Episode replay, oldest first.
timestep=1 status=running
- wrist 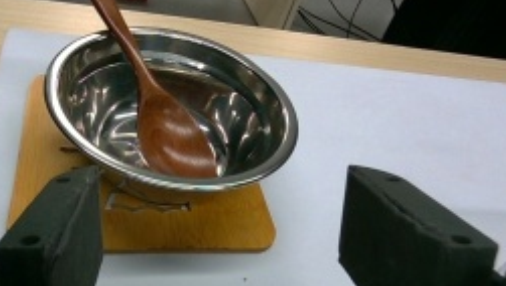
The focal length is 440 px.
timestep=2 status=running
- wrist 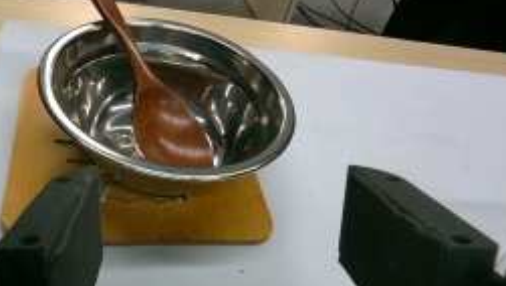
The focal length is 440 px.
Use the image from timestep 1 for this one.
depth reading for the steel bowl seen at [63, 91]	214 mm
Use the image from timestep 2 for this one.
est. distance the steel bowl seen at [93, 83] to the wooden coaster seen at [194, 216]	99 mm
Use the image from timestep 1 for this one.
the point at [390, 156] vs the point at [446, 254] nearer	the point at [446, 254]
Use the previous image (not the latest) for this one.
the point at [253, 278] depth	223 mm
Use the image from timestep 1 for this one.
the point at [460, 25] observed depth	1555 mm
